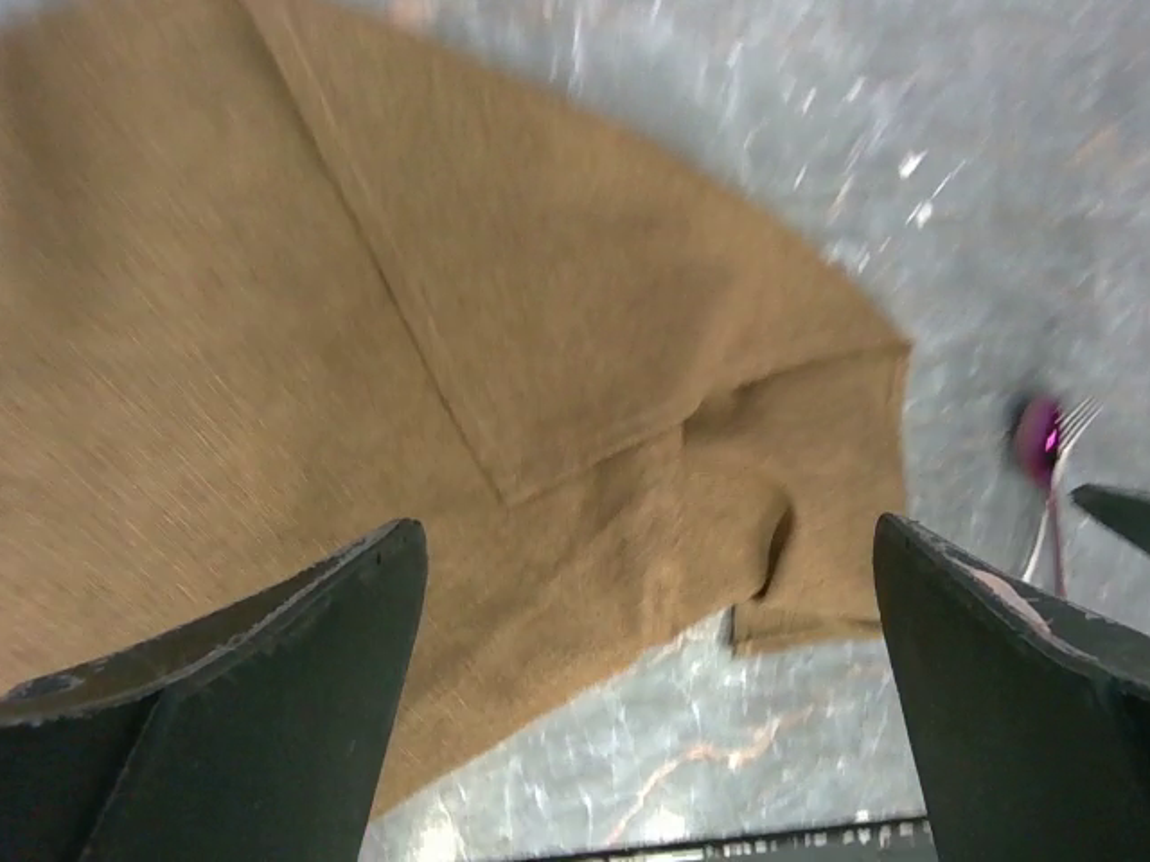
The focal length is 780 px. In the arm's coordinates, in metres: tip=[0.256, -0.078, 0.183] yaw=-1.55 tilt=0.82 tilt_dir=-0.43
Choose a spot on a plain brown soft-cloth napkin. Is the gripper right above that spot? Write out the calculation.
Plain brown soft-cloth napkin: pixel (354, 297)
Going straight down, the gripper lands at: (461, 419)
Offset right in the picture ≈ -0.036 m
Offset up in the picture ≈ 0.047 m
Picture right, in the arm's axes = (cos(yaw), sin(yaw)) = (cos(-1.55), sin(-1.55)) = (0.021, -1.000)
Picture up, in the arm's axes = (-sin(yaw), cos(yaw)) = (1.000, 0.021)
Move = offset right · picture right + offset up · picture up = -0.036 · (0.021, -1.000) + 0.047 · (1.000, 0.021) = (0.046, 0.037) m
Target = tip + move = (0.256, -0.078) + (0.046, 0.037) = (0.302, -0.041) m
Length of the move = √(0.046² + 0.037²) = 0.059 m
Lined up (within 0.02 m)? 0.059 ≥ 0.02, so no
